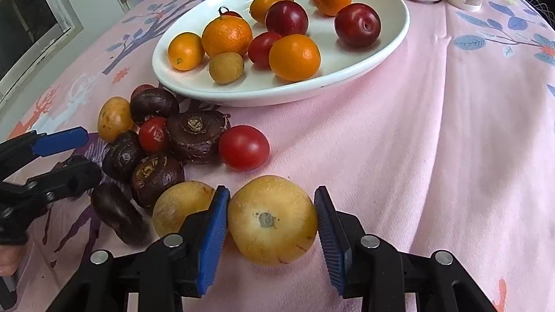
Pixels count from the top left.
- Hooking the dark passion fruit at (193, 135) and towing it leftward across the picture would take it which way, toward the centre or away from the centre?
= away from the centre
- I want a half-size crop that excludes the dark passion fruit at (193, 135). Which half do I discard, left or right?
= left
